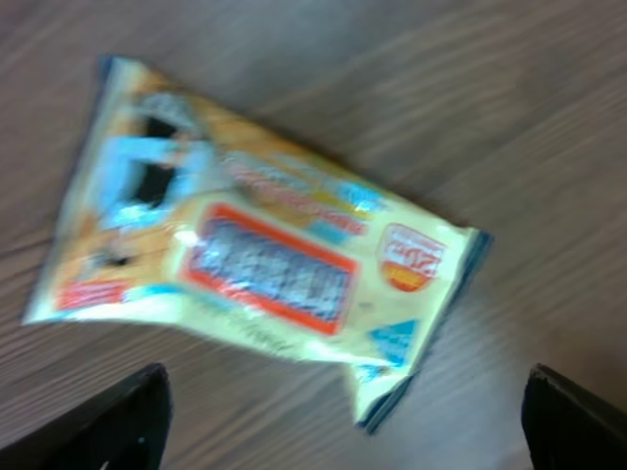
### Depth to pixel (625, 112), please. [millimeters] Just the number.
237

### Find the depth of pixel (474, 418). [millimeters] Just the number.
310

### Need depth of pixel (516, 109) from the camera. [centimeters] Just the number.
23.4

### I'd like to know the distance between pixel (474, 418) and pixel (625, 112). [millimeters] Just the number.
233

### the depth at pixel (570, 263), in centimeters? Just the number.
26.9

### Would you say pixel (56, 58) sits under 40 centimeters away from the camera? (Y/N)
Y

